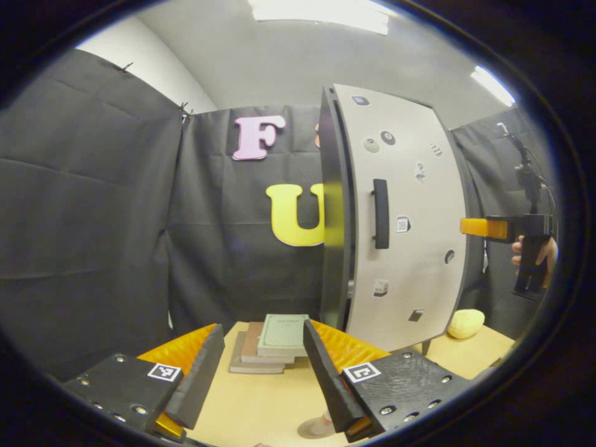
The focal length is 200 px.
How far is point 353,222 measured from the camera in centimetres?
45.8

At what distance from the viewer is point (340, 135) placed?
1.526 ft

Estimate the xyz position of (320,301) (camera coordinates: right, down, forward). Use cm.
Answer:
(12.1, 43.0, 90.4)

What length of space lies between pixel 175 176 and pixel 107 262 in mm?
698

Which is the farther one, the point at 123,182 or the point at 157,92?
the point at 157,92

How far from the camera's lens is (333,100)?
0.49m

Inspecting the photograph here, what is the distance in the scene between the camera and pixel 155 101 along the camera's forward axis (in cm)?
72.7

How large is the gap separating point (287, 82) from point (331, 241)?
8.143 ft

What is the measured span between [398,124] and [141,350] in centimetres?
144.6

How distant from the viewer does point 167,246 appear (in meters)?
0.88

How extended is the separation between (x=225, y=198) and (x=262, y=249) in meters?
0.35

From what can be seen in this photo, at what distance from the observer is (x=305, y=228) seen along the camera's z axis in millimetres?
953

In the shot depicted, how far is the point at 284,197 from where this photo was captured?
96.4 centimetres

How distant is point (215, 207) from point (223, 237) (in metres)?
0.19

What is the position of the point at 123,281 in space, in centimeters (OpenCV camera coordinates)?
(-71.2, 28.2, 55.1)

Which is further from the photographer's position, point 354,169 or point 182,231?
point 182,231

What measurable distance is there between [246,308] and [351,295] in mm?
689

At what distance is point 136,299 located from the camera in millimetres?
603

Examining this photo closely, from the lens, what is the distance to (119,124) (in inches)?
20.14

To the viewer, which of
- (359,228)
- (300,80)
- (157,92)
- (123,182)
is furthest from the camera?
(300,80)

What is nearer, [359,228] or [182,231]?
[359,228]

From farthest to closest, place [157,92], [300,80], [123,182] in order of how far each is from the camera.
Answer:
[300,80], [157,92], [123,182]

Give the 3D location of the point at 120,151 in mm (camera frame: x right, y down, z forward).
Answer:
(-764, -382, 558)
